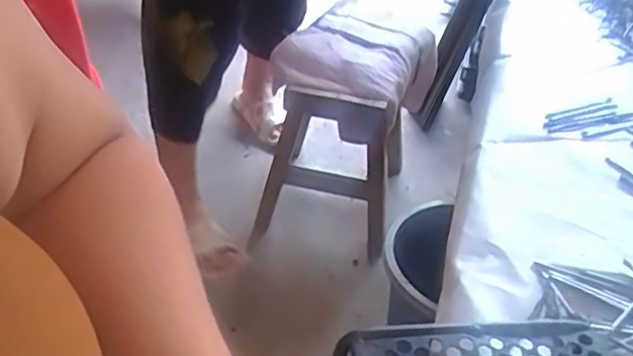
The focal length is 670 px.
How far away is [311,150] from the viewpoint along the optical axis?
1582 millimetres

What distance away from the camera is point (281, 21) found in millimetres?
1327

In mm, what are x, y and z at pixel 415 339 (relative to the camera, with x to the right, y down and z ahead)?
(53, 87, 361)

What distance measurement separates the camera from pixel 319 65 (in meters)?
1.117

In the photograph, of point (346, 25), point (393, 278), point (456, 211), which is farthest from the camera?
point (346, 25)

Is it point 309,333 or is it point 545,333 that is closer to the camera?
point 545,333

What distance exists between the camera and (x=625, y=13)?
998 mm

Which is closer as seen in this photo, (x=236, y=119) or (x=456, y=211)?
(x=456, y=211)

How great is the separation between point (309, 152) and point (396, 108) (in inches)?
17.81

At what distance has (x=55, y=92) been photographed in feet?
1.036

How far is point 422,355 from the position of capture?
1.172 feet

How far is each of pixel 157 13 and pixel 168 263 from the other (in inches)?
31.67

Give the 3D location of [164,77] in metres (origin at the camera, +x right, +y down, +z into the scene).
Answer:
(-0.242, -0.160, 1.063)

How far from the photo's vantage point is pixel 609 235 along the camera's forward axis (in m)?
0.686

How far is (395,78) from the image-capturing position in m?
1.154

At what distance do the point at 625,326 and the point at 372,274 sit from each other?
0.720 m

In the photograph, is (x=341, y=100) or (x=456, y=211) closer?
(x=456, y=211)

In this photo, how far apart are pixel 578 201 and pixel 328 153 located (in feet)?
2.879

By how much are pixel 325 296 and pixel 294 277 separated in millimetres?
78

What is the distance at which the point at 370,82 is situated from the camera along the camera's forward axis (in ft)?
3.644

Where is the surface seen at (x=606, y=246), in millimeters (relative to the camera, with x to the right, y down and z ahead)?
(302, 71, 697)

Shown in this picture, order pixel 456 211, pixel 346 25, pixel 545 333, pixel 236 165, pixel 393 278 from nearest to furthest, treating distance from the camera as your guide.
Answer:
pixel 545 333 < pixel 456 211 < pixel 393 278 < pixel 346 25 < pixel 236 165

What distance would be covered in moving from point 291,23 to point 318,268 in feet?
1.632
